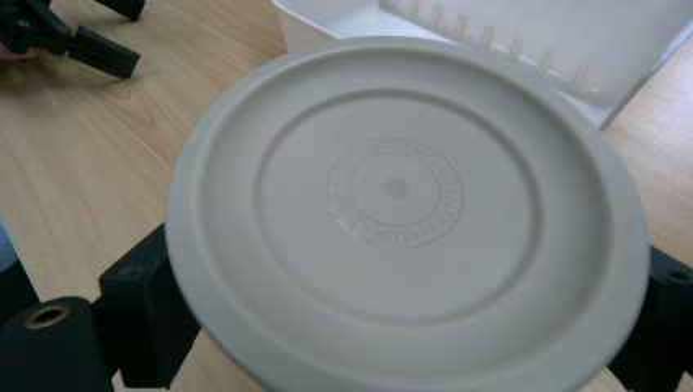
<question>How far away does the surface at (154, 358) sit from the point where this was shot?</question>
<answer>6.6 centimetres</answer>
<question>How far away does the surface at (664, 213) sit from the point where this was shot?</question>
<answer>19.4 centimetres</answer>
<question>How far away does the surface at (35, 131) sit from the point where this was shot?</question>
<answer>24.4 centimetres</answer>
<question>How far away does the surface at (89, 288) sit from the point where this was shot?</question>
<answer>17.4 centimetres</answer>
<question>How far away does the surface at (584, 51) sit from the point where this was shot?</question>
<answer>23.8 centimetres</answer>
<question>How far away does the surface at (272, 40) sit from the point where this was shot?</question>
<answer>30.7 centimetres</answer>
